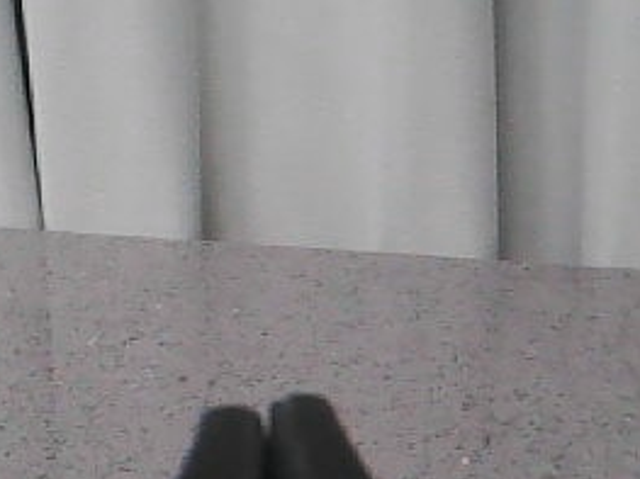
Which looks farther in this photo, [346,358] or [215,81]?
[215,81]

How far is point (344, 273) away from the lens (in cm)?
63.4

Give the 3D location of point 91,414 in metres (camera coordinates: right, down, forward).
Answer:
(-0.095, 0.072, 0.496)

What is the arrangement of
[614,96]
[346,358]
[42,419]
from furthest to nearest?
[614,96]
[346,358]
[42,419]

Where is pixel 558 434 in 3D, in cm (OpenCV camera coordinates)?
(9.5, 7.7, 48.5)

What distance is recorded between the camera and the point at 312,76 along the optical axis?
654 millimetres

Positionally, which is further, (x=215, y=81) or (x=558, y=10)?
(x=215, y=81)

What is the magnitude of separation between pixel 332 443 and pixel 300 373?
42.9 cm

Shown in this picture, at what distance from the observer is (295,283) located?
62.1 centimetres

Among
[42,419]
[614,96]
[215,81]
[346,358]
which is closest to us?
[42,419]

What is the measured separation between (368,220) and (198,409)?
19.9 centimetres

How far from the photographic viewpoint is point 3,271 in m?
0.637

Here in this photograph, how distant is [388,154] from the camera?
0.643 m

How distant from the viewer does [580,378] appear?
1.735ft

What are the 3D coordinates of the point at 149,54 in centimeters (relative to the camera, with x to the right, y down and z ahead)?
(-9.3, -10.1, 64.4)

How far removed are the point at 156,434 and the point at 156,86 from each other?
23.7 cm

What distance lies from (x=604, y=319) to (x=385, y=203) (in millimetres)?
136

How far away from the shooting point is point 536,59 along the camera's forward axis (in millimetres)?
632

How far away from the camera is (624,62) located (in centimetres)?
60.9

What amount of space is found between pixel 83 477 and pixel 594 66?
33.5 cm

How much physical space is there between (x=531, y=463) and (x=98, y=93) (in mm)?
326

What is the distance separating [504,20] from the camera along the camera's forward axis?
2.056ft

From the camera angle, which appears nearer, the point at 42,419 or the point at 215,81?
the point at 42,419
